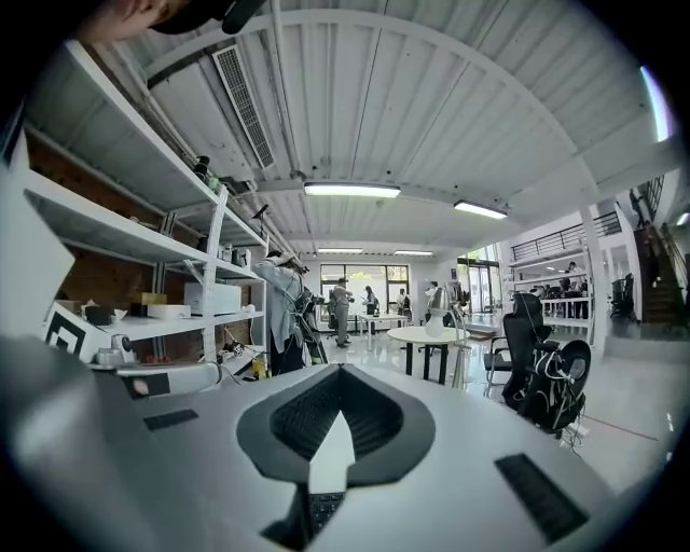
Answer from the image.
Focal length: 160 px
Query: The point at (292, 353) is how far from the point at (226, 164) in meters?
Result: 1.98
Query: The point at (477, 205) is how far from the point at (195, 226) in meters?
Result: 3.67
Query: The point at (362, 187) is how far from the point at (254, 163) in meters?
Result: 1.29
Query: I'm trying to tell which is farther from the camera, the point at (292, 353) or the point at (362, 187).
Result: point at (362, 187)
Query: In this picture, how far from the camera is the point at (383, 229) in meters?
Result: 3.78
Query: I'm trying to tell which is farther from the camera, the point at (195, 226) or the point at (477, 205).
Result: point at (477, 205)
